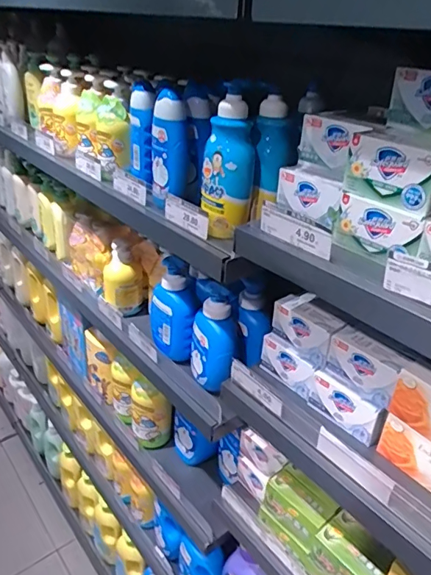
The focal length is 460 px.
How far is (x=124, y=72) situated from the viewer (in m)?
1.031

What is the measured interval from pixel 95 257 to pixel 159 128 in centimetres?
39.6

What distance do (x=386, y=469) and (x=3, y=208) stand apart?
4.383ft

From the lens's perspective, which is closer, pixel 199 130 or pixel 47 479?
pixel 199 130

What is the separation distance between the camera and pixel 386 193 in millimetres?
460

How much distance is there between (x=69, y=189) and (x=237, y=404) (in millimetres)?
689

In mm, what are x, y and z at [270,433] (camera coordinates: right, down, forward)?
(81, 216, 682)

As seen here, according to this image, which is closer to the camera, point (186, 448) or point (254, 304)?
point (254, 304)

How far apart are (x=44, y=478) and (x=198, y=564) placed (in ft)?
3.271

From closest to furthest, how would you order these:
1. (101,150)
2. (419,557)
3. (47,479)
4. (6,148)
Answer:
(419,557)
(101,150)
(6,148)
(47,479)

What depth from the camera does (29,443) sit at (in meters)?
1.818

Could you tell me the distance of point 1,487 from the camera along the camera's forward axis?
74.51 inches

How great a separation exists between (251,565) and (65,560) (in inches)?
38.36

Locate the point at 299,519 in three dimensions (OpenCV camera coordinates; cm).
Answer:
(12.3, 34.0, 67.5)

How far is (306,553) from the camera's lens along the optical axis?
0.668 meters

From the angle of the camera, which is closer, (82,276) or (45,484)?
(82,276)

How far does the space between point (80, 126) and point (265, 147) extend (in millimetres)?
417

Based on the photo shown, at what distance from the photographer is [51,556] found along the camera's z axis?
5.168 feet

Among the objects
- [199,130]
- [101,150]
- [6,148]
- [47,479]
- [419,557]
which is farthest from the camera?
[47,479]

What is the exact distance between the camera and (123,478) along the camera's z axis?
124.3 cm

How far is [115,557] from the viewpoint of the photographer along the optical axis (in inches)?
57.26

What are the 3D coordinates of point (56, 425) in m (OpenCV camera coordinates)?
(-0.544, 0.471, 1.577)

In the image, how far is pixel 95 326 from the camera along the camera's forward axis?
1122 mm
